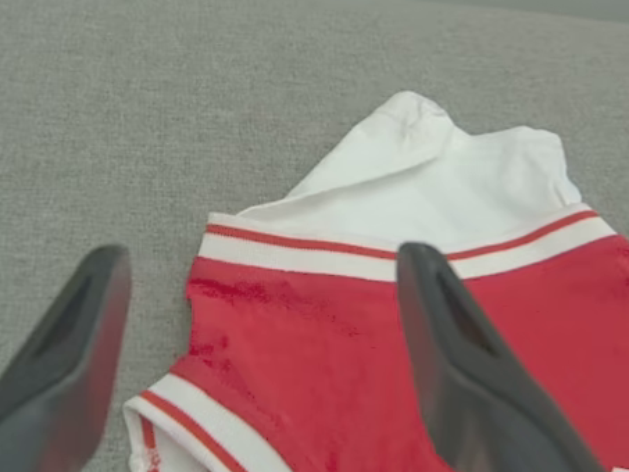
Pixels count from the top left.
Work out how far the point at column 431, row 225 is from the camera's viewpoint. 27.7 centimeters
Work out how far the point at column 521, row 245 is from the camera's viewpoint. 27.9 centimeters
Work out how far the point at column 479, row 406 is from the camera's viewpoint. 8.0 centimeters
Work out how far the point at column 317, row 374 is from the camera's viewpoint. 22.7 centimeters
Work out how far the point at column 567, row 74 is from the camera's viewpoint. 38.8 centimeters
Work out how far the point at column 621, row 349 is from the camera's viewpoint. 26.3 centimeters
